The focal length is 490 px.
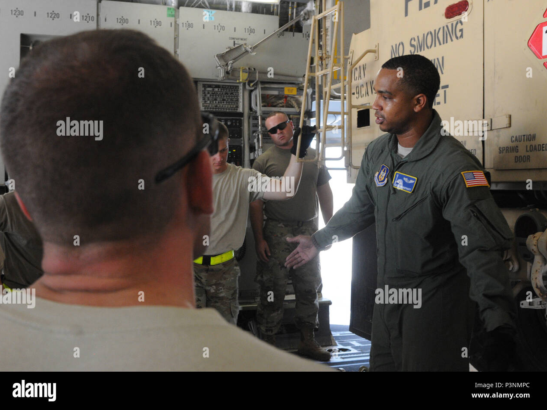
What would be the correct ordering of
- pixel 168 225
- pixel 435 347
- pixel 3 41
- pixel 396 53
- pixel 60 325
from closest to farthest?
pixel 60 325 < pixel 168 225 < pixel 435 347 < pixel 396 53 < pixel 3 41

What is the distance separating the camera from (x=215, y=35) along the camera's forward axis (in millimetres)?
5251

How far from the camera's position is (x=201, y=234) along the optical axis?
833 millimetres

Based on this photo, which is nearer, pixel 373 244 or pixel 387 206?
pixel 387 206

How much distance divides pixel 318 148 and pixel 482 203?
203cm

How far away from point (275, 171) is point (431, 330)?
262 centimetres

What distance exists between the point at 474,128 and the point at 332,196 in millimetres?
2278

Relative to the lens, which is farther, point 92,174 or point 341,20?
point 341,20

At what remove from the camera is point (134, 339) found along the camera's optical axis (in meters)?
0.59

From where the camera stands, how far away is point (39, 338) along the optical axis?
606 millimetres

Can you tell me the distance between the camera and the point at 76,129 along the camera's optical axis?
65cm

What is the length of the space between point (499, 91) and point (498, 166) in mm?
399

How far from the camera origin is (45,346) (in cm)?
60

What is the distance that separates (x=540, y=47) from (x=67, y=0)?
14.3 feet

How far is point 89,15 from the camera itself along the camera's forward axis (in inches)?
194

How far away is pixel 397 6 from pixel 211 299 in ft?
8.49

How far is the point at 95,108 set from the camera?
65cm

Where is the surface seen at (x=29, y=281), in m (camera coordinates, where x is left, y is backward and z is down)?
(1.63, -3.26, 0.51)

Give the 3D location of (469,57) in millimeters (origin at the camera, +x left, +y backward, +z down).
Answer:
(-1126, -2814, -847)

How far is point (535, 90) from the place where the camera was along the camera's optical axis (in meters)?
2.41

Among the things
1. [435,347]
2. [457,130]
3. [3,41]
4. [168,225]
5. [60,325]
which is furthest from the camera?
[3,41]

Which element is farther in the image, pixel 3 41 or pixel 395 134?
pixel 3 41

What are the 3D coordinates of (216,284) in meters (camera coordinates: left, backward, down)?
(0.45, -3.86, 0.63)
